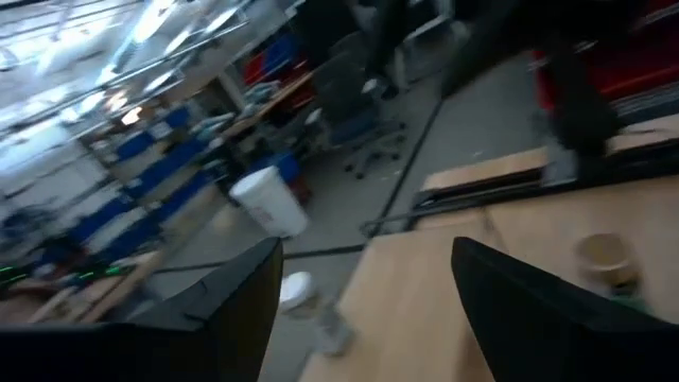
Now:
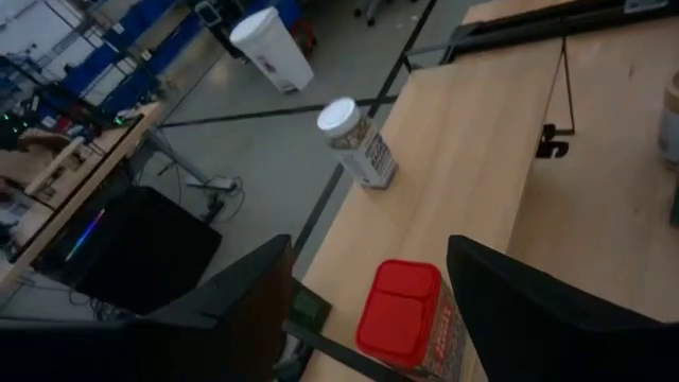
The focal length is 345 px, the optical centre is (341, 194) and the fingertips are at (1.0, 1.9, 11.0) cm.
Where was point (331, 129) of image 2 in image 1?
[288, 301]
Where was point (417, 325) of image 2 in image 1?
out of view
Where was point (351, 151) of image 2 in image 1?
[307, 320]
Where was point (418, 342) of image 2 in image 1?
out of view
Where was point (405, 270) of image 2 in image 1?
out of view
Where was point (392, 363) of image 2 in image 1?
out of view
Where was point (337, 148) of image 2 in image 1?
[295, 317]
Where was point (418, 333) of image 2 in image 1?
out of view
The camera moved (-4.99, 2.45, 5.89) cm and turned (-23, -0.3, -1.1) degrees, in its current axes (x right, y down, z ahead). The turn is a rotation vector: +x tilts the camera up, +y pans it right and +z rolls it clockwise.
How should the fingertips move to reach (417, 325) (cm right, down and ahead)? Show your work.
Match in image 1: out of view, so can't triangulate
Estimated depth: about 20.7 cm
Right of the camera = (x - centre x) * depth / focal length = (417 - 341) * 20.7 / 345 = 4.6 cm
Down from the camera = (y - centre y) * depth / focal length = (325 - 194) * 20.7 / 345 = 7.9 cm
From the fingertips = (right, down, depth) - fingertips = (4.6, 7.9, 20.7) - (1.0, 1.9, 11.0) = (3.6, 6.0, 9.7) cm
Would closing now pinch that exact spot? no
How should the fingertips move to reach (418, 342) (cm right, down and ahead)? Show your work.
Match in image 1: out of view, so can't triangulate
Estimated depth: about 20.2 cm
Right of the camera = (x - centre x) * depth / focal length = (418 - 341) * 20.2 / 345 = 4.5 cm
Down from the camera = (y - centre y) * depth / focal length = (342 - 194) * 20.2 / 345 = 8.7 cm
From the fingertips = (right, down, depth) - fingertips = (4.5, 8.7, 20.2) - (1.0, 1.9, 11.0) = (3.5, 6.8, 9.2) cm
Would closing now pinch that exact spot? no
